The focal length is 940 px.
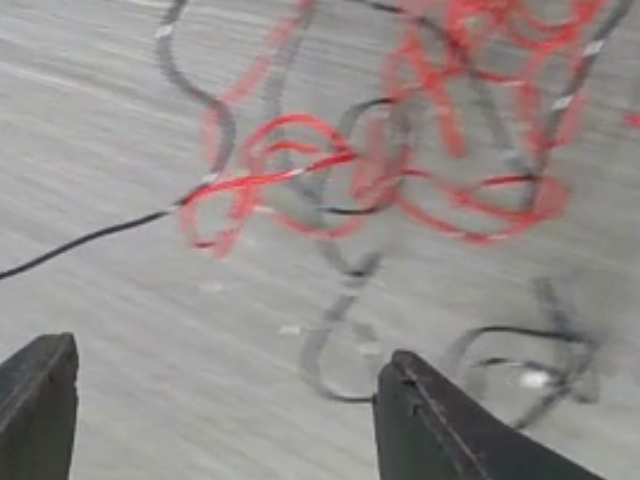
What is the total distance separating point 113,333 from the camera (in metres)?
0.344

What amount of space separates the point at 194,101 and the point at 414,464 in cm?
22.7

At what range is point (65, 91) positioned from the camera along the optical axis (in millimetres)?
355

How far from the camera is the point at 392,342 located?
289 mm

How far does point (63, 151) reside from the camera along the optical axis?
356mm

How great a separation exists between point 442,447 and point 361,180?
19.6 centimetres

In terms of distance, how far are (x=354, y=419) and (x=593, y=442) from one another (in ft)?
0.238

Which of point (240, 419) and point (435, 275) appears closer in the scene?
point (435, 275)

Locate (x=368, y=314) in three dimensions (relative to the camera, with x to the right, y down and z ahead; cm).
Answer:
(1.5, 2.3, 29.3)

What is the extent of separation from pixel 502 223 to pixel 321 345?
70 mm

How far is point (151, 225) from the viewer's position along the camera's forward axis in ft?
1.097

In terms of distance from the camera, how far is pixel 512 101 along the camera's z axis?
10.67 inches

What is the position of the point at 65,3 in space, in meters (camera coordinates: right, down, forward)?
(-0.099, -0.091, 0.356)

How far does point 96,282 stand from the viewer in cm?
34.8

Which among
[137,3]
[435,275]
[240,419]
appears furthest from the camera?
[137,3]

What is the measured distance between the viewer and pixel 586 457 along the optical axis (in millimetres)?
261

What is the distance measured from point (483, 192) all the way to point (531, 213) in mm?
15

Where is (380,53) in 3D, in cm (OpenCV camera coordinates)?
(1.8, -5.7, 29.1)

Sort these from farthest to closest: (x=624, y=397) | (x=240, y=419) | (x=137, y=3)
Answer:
(x=137, y=3)
(x=240, y=419)
(x=624, y=397)

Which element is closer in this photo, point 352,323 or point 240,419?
point 352,323

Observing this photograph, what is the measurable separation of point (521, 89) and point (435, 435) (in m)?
0.181

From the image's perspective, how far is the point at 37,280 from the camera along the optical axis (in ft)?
1.192

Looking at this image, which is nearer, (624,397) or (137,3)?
(624,397)
